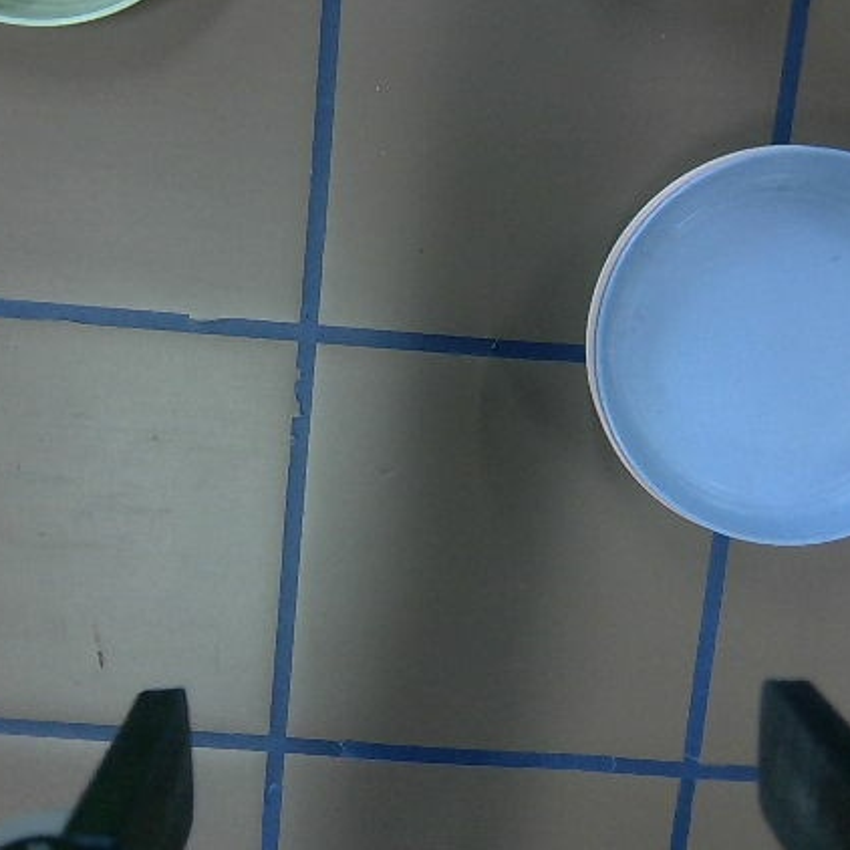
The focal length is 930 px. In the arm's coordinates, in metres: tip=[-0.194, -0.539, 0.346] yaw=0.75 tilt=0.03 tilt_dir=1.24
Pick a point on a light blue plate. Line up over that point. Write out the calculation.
Light blue plate: at (790, 325)
Going straight down, the gripper lands at: (405, 412)
Offset right in the picture ≈ 0.211 m
Offset up in the picture ≈ 0.043 m
Picture right, in the arm's axes = (cos(yaw), sin(yaw)) = (cos(0.75), sin(0.75)) = (0.732, 0.682)
Picture up, in the arm's axes = (-sin(yaw), cos(yaw)) = (-0.682, 0.732)
Move = offset right * picture right + offset up * picture up = 0.211 * (0.732, 0.682) + 0.043 * (-0.682, 0.732) = (0.125, 0.175) m
Target = tip + move = (-0.194, -0.539) + (0.125, 0.175) = (-0.069, -0.364) m
Length of the move = sqrt(0.125^2 + 0.175^2) = 0.215 m
Lined up to begin with (within 0.02 m)? 0.215 >= 0.02, so no
